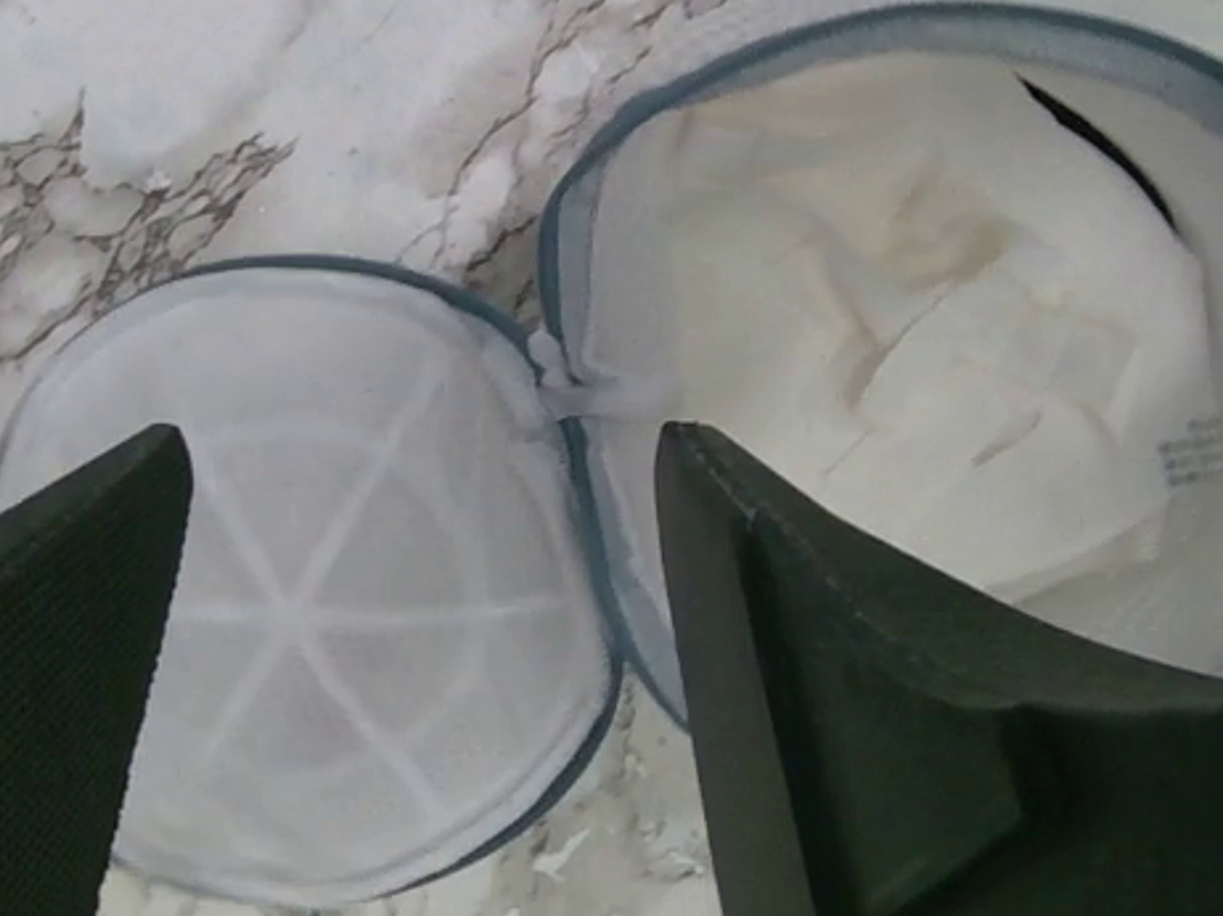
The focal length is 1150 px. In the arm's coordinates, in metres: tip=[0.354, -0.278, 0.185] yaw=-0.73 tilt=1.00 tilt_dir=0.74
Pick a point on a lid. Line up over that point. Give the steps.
Lid: pixel (385, 676)
Spot straight below the gripper: (364, 448)
Gap right in the picture ≈ 0.006 m
Gap up in the picture ≈ -0.053 m
Picture right, in the arm's axes = (cos(yaw), sin(yaw)) = (cos(-0.73), sin(-0.73)) = (0.745, -0.667)
Picture up, in the arm's axes = (-sin(yaw), cos(yaw)) = (0.667, 0.745)
Move = gap right × picture right + gap up × picture up = 0.006 × (0.745, -0.667) + (-0.053) × (0.667, 0.745) = (-0.031, -0.043) m
New position = tip + move = (0.354, -0.278) + (-0.031, -0.043) = (0.323, -0.321) m
Distance to move = √((-0.031)² + (-0.043)²) = 0.053 m
Already lined up (within 0.02 m)? 0.053 ≥ 0.02, so no
